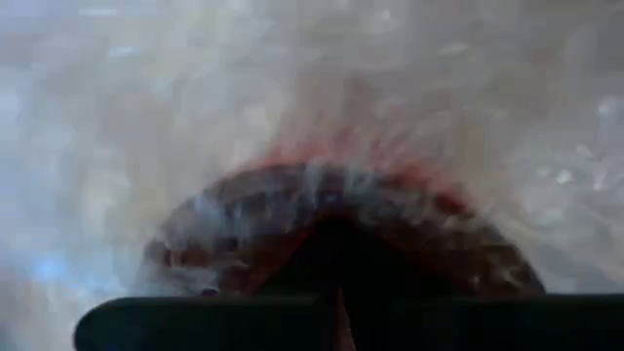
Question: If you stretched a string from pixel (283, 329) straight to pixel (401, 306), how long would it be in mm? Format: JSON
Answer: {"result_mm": 28}

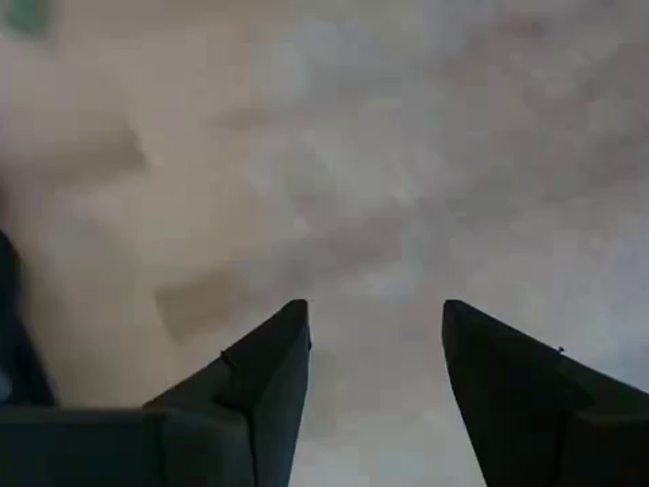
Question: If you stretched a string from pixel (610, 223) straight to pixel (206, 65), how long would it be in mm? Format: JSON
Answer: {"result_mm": 174}

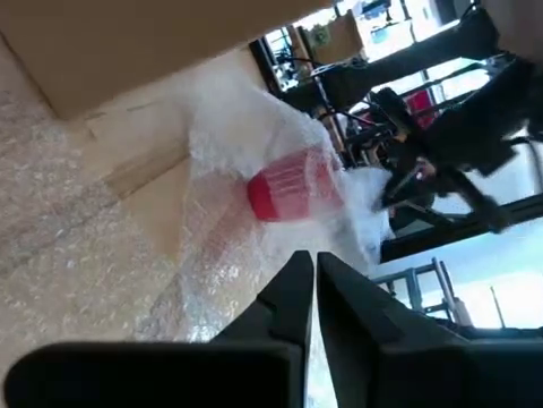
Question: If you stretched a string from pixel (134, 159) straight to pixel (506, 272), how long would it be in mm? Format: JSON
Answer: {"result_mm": 3680}

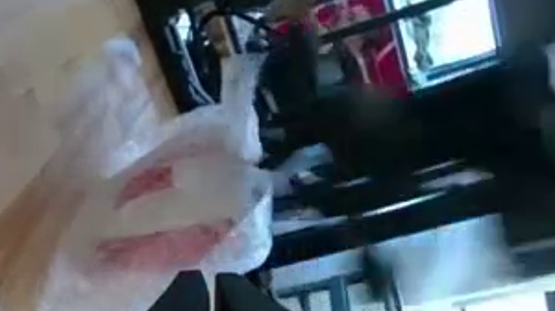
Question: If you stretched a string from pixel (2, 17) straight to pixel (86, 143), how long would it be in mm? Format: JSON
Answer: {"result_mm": 107}

